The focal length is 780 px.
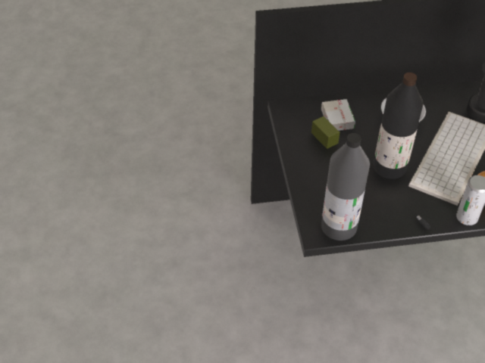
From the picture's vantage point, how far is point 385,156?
196.2 centimetres

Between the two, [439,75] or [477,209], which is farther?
[439,75]

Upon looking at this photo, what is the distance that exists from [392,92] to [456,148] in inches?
12.68

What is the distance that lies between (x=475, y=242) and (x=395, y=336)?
49.0 centimetres

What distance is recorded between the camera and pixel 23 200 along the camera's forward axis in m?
2.810

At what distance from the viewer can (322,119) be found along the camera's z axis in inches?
82.28

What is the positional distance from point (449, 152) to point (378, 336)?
0.710 meters

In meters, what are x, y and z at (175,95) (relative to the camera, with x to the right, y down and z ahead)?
(-0.273, -0.350, 3.176)

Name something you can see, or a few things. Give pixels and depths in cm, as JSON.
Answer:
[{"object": "bottle", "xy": [398, 128], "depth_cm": 187.7}, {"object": "box", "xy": [325, 132], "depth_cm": 205.7}]

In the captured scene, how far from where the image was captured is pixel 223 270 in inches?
103.23

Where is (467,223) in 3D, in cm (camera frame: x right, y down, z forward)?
(54.9, 10.3, 190.8)

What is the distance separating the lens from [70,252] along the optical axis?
2.663 metres

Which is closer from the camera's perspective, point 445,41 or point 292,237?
point 445,41

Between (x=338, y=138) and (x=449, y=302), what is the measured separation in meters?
0.813

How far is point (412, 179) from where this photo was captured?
1.994 metres

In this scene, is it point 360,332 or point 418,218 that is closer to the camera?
point 418,218

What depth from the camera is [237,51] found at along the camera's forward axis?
336.2cm

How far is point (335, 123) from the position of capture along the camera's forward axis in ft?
6.900
